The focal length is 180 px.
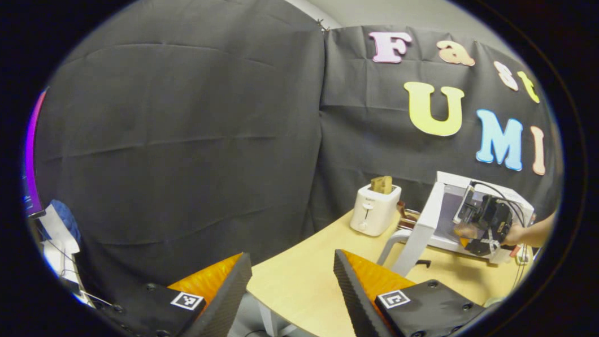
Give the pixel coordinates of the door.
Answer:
(421,230)

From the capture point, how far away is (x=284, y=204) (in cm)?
96.0

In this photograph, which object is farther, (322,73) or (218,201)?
(322,73)

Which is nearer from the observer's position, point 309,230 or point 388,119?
point 388,119

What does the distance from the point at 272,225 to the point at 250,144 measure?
508mm

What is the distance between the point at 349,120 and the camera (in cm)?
100.1

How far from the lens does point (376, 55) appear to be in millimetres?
843

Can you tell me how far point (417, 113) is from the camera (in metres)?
0.789

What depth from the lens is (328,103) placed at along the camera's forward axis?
105.1 centimetres

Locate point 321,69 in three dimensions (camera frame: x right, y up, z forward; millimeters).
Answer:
(145, 705, 976)

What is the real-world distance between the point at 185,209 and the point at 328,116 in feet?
3.130

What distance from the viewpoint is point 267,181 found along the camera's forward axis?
2.783ft

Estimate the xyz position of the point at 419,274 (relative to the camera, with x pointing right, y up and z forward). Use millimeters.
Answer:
(371, -358, 364)

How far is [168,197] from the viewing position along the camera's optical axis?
20.57 inches

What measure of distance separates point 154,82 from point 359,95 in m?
1.017

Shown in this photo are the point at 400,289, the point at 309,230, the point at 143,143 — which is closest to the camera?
the point at 400,289

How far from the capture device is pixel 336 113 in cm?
103.6

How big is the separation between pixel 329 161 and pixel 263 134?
496 millimetres
